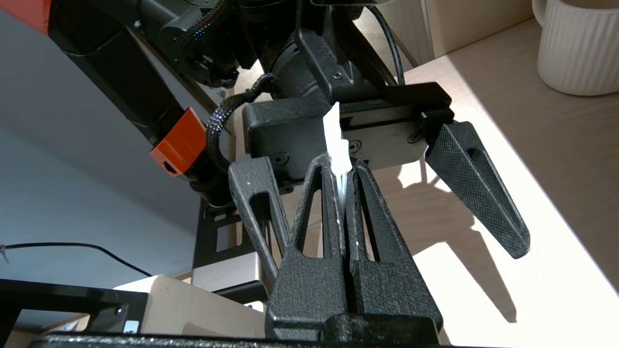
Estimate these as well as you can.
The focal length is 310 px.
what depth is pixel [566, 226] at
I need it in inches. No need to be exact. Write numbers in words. ten inches
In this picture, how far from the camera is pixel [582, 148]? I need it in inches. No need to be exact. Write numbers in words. eleven inches
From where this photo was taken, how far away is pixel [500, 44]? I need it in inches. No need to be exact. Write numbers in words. sixteen inches
